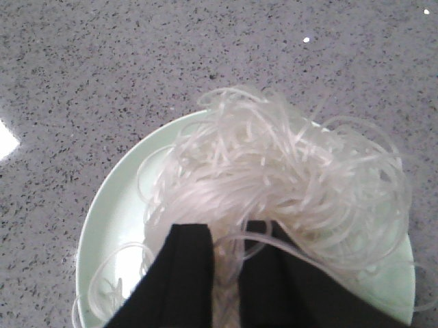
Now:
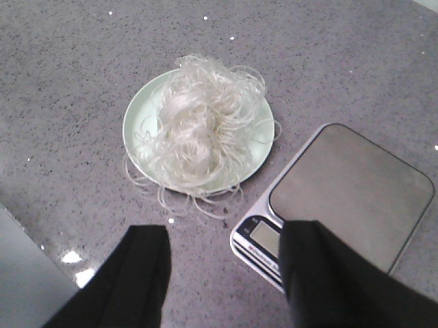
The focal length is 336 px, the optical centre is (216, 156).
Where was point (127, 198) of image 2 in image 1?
out of view
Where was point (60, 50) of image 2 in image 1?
out of view
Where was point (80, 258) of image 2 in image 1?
out of view
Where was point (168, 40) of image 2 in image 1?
[187, 46]
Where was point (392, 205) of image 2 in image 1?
out of view
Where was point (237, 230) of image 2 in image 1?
out of view
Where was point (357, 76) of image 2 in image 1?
out of view
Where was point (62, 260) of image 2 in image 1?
out of view
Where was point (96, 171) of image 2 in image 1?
out of view
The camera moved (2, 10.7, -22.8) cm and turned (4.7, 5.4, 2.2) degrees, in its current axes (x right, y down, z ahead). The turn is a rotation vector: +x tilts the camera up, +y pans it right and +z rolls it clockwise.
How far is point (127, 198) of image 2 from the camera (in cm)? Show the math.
Same point in image 1: out of view, so can't triangulate
Depth ≈ 38.8 cm
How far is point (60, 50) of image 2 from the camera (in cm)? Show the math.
Same point in image 1: out of view, so can't triangulate
Depth ≈ 48.6 cm
